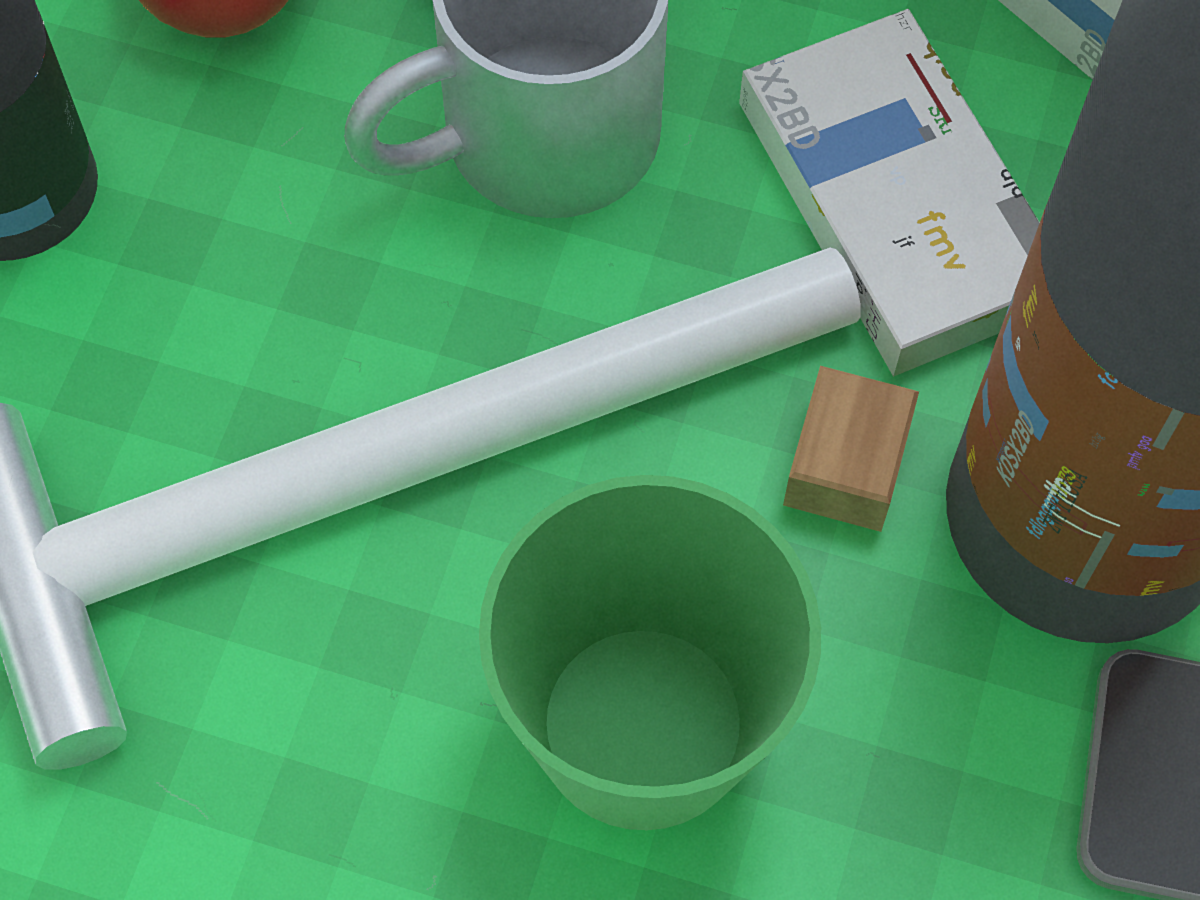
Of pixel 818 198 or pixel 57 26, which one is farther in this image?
pixel 57 26

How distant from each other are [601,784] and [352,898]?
0.108 m

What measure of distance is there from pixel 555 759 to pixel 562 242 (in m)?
0.214

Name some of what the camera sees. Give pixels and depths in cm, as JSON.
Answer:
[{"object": "cup", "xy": [649, 645], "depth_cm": 65.2}, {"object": "mug", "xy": [530, 117], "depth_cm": 66.5}]

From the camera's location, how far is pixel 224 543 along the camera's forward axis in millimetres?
652

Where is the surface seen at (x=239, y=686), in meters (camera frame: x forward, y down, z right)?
(0.651, 0.070, -0.107)

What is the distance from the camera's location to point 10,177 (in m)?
0.670

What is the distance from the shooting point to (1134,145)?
1.503 feet

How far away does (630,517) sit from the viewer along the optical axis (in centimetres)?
60.2

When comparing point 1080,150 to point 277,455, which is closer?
point 1080,150

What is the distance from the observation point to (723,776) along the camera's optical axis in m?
0.556

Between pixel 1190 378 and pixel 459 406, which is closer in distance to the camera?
pixel 1190 378

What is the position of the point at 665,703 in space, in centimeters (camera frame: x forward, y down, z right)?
(64.5, 7.4, 1.9)

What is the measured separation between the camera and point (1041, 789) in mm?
639

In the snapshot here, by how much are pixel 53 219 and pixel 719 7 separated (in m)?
0.235

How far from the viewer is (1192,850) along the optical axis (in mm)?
623

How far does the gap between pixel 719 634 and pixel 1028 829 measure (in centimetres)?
10.5

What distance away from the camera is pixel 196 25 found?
2.358 ft
